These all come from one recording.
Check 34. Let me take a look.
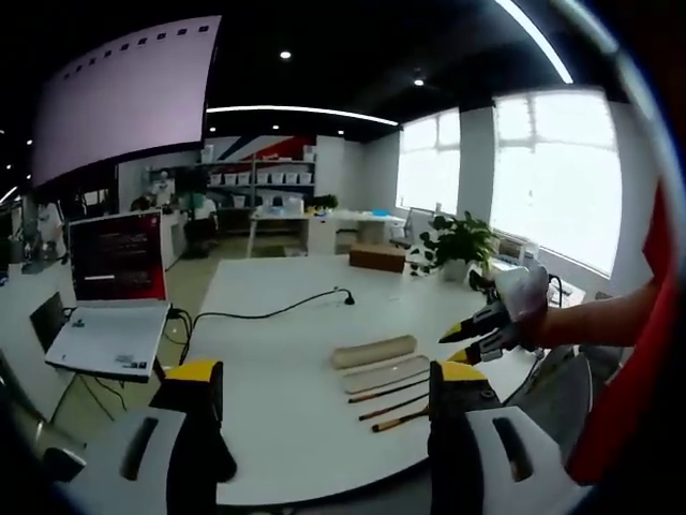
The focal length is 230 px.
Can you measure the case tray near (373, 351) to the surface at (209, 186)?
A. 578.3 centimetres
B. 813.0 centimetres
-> A
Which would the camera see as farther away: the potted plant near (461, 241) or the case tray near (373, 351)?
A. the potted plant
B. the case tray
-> A
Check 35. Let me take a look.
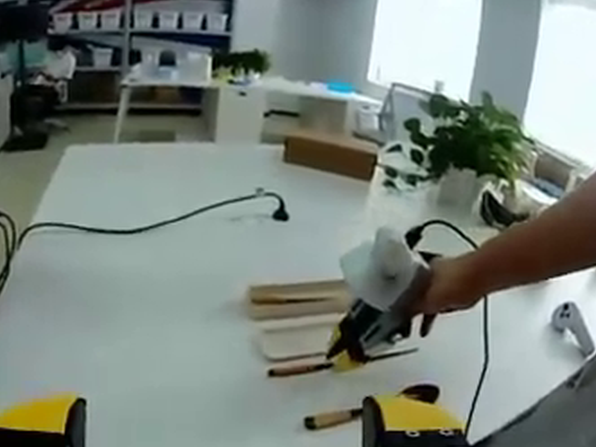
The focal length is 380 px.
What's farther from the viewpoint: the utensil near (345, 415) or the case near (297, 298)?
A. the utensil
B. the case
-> B
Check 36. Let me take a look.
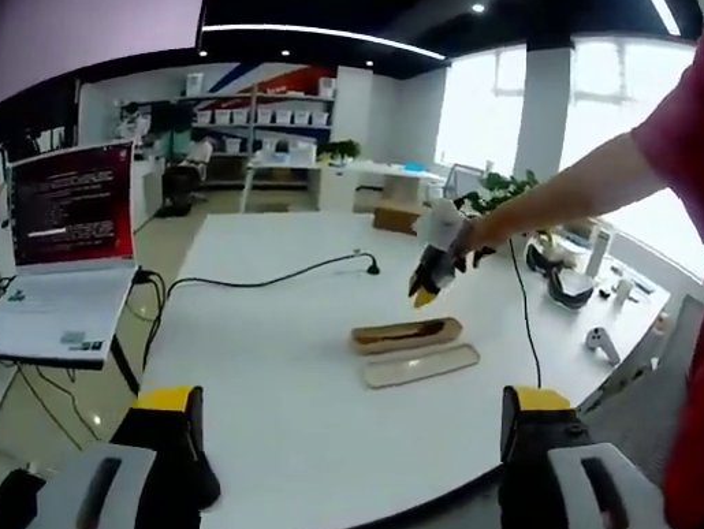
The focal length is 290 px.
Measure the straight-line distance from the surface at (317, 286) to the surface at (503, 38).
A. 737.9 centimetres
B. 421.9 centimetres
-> B
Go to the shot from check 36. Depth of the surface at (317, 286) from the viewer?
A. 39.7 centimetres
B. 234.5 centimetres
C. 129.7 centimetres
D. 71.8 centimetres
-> D
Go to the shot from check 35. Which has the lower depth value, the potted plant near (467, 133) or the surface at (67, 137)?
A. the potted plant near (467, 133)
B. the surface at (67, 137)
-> A
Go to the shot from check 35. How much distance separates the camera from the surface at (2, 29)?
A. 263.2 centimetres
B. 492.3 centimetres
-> A
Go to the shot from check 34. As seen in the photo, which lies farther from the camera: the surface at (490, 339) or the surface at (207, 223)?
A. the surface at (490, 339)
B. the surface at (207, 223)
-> B
